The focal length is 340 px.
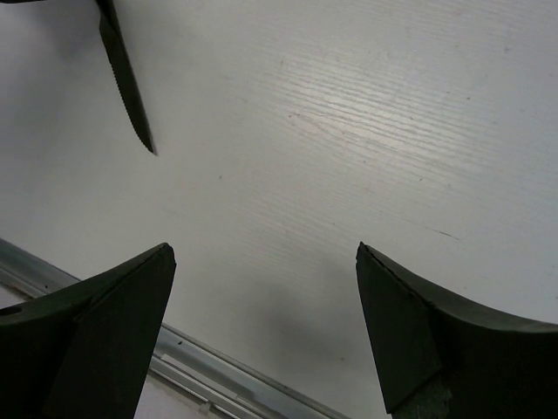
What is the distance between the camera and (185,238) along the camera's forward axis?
282 mm

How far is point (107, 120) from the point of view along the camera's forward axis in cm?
29.3

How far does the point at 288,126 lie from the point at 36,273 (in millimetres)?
274

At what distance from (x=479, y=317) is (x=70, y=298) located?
0.316ft

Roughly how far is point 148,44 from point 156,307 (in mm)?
242

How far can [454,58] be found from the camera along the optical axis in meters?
0.23

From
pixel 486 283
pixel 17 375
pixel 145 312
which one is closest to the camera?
pixel 17 375

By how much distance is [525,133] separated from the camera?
22.3 centimetres

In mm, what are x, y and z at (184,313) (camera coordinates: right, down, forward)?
(-80, 83, 286)

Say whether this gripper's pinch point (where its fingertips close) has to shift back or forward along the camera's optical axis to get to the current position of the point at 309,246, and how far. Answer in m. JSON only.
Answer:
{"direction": "forward", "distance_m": 0.109}

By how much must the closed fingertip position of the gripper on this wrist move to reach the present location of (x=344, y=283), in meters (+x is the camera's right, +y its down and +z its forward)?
(0.055, 0.034, 0.105)

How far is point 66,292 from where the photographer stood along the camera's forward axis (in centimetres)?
9.0

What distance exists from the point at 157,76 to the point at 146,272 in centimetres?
21.8

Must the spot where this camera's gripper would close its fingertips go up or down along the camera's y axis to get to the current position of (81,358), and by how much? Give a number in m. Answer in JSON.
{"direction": "down", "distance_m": 0.017}

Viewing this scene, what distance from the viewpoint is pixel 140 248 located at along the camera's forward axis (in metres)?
0.29

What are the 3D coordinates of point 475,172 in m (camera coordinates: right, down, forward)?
(0.134, -0.029, 0.230)

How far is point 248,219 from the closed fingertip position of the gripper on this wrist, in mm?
121

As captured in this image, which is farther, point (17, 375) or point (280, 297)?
point (280, 297)

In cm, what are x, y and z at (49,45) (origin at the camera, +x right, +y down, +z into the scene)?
(-20.6, -15.1, 30.3)

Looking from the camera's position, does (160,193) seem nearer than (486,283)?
No

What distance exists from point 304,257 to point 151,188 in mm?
141

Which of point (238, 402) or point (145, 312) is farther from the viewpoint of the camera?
point (238, 402)

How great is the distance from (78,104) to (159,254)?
9.55 inches

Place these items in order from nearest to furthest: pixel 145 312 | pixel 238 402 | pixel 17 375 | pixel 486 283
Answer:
pixel 17 375, pixel 145 312, pixel 486 283, pixel 238 402

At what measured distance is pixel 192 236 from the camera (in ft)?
0.92

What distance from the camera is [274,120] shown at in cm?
26.0

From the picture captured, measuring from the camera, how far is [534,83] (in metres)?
0.22
